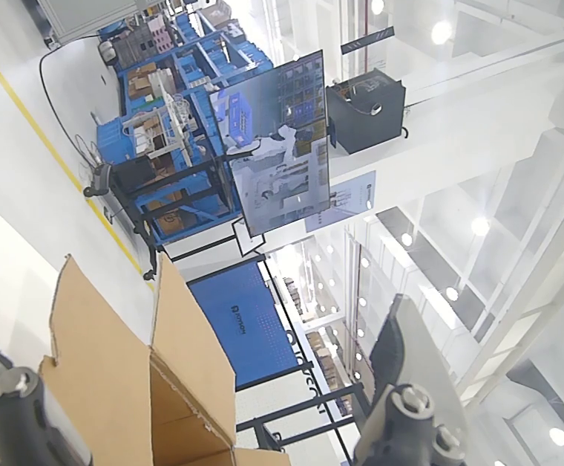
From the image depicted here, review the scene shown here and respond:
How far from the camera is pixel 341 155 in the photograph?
3975mm

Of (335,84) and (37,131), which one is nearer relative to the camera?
(37,131)

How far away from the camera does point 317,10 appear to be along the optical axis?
560.6cm

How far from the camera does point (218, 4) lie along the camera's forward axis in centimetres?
579.0

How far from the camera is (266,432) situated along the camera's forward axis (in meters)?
1.089

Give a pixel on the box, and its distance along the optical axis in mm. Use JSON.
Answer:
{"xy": [179, 397], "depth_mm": 342}

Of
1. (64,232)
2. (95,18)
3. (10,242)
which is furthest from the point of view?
(95,18)

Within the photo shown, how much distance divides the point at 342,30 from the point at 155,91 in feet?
9.482

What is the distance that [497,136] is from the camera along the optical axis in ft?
14.091

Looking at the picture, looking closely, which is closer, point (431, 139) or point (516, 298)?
point (431, 139)

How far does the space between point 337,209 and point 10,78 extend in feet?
10.443

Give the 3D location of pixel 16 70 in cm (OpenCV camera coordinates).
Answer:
(-158.1, -99.7, 199.4)

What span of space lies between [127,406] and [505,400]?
7.017 meters

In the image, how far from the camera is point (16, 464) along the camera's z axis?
5.6 cm

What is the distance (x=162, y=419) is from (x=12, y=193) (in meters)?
1.631

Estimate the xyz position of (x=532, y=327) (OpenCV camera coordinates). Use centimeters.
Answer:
(339.3, 128.1, 515.8)

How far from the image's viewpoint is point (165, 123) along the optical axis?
330.5 centimetres

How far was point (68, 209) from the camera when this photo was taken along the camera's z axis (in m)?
2.007
